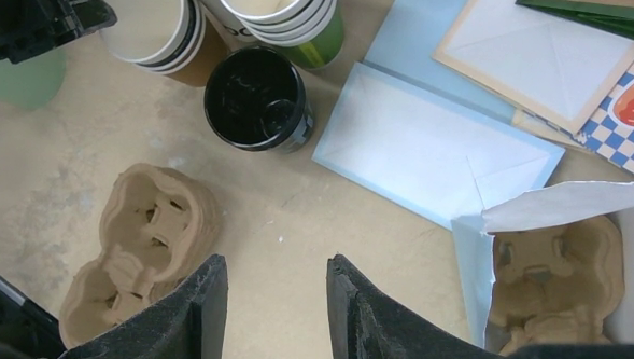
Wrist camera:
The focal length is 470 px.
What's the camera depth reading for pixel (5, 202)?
Depth: 59.4cm.

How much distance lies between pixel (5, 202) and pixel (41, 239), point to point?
The distance is about 8.1cm.

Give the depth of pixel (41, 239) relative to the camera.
Close to 57.4cm.

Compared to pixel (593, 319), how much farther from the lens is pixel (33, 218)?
It's 20.5cm farther away.

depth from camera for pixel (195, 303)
It's roughly 9.7cm from the lens.

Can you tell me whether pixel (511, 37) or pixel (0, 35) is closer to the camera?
Pixel (0, 35) is closest.

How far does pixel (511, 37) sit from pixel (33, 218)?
roughly 59.2cm

